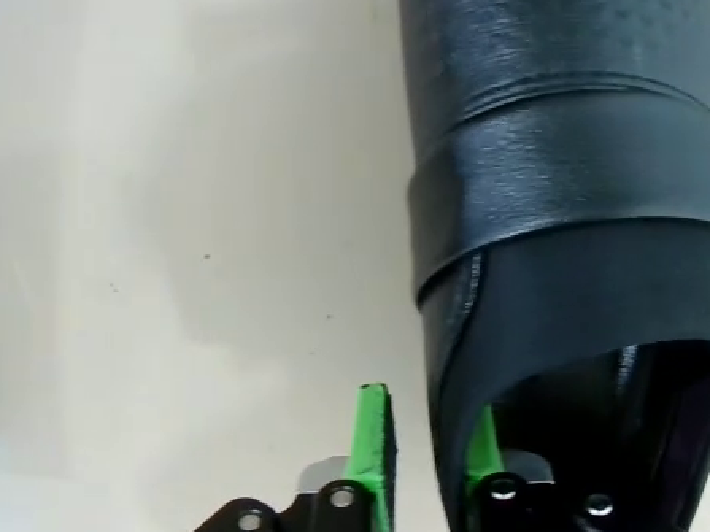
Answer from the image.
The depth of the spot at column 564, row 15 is 8.5 centimetres.
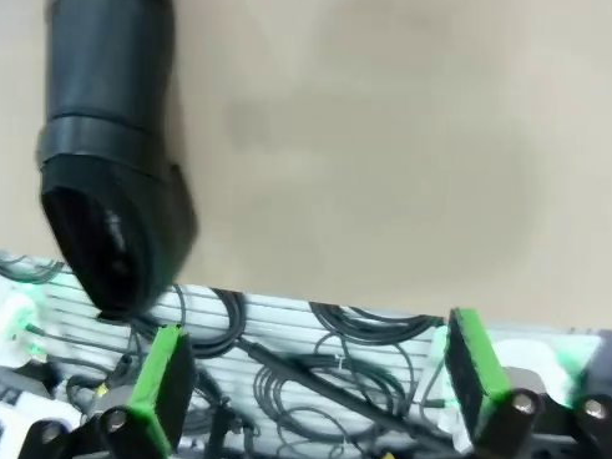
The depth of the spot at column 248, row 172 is 30.6 centimetres.
